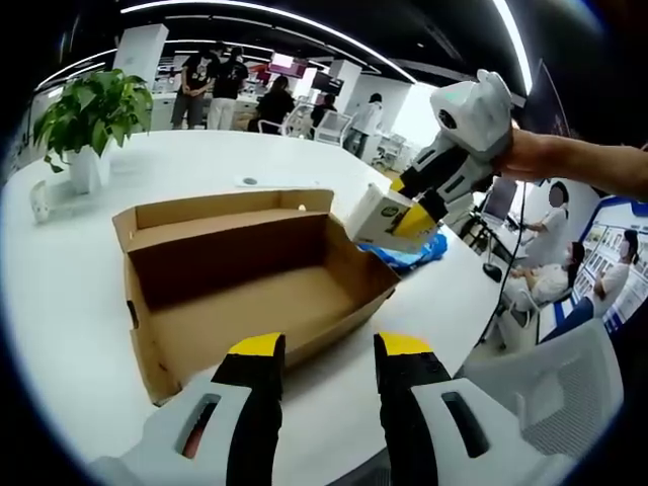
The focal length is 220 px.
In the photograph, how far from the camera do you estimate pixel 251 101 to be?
2.320 metres

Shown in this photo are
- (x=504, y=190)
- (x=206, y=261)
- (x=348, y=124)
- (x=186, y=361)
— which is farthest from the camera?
(x=348, y=124)

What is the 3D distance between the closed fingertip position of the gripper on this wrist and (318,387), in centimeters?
13.9

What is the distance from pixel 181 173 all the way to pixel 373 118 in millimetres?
3793

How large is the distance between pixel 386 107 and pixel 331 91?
2.713m

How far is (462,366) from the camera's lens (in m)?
0.273

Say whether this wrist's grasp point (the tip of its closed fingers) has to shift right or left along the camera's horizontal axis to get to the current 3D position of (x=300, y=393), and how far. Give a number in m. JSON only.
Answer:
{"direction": "left", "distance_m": 0.032}

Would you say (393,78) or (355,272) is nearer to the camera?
(355,272)

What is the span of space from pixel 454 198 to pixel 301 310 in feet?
0.751

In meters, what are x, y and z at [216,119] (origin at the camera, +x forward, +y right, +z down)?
(2.106, -1.473, -1.544)

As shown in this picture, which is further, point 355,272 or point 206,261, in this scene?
point 355,272

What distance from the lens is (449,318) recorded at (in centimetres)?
36.0

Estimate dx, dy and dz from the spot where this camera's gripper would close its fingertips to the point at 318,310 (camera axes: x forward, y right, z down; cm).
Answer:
(16.2, -1.7, 4.5)

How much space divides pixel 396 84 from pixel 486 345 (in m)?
6.370

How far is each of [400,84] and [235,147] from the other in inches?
240.09

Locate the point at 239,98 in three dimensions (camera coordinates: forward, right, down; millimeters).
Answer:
(2223, -1253, -1931)

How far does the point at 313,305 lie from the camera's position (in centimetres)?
29.0

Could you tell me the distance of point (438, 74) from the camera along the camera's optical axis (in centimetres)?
332.0

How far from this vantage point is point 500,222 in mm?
827

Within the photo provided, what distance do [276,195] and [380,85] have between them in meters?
6.701

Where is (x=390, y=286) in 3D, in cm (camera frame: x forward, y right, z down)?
(27.1, 7.6, 5.8)

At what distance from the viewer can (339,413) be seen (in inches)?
7.15

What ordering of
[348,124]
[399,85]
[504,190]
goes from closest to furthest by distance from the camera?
[504,190] → [348,124] → [399,85]

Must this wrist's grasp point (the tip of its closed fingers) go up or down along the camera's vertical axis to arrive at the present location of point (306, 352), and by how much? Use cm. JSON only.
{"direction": "down", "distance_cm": 6.2}

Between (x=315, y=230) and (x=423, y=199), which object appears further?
(x=315, y=230)

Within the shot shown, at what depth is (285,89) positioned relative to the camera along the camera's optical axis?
220.4 centimetres

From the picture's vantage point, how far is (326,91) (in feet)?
10.342
